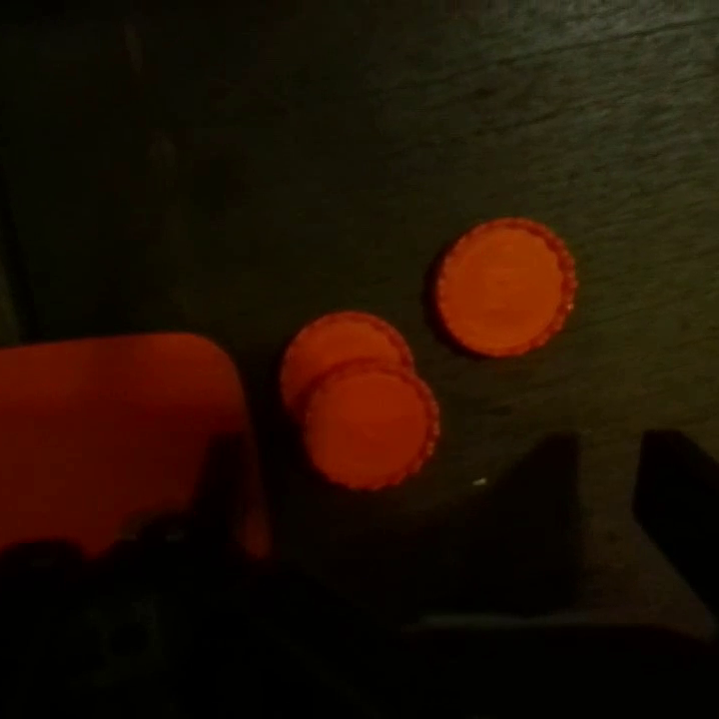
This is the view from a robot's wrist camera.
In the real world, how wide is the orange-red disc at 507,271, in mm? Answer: about 32 mm
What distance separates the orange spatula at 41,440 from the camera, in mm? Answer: about 163 mm
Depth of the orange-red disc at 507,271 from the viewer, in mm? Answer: about 164 mm
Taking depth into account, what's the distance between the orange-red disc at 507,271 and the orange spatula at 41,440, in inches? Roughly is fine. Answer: about 4 in
